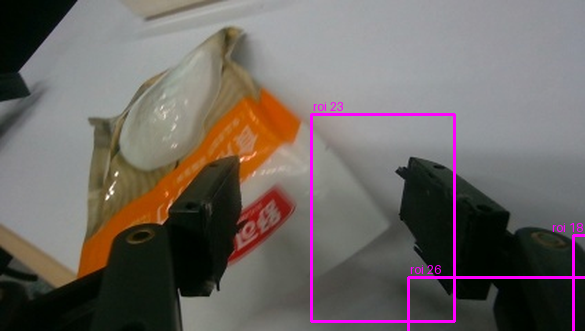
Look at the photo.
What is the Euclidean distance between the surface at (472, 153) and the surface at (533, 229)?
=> about 2.5 in
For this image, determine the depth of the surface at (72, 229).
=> about 8.5 in
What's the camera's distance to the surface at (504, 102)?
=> about 4.9 in
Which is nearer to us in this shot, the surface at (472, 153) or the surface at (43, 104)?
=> the surface at (472, 153)
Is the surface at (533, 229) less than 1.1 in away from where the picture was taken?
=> no
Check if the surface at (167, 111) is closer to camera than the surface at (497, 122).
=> no
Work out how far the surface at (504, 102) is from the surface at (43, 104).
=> about 18.5 in
